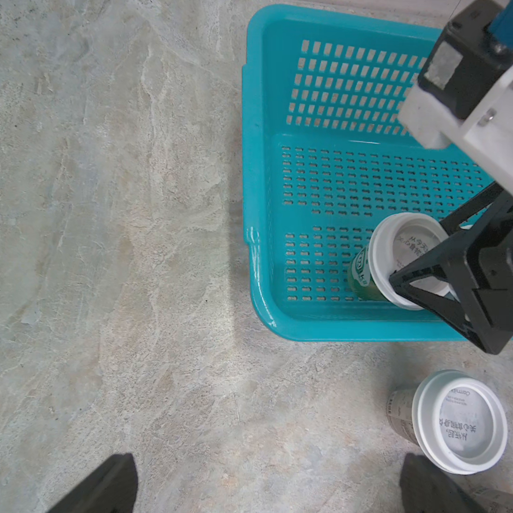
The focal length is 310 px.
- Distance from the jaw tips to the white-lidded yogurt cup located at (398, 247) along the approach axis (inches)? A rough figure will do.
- about 7 in
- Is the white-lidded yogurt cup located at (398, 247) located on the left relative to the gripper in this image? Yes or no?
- no
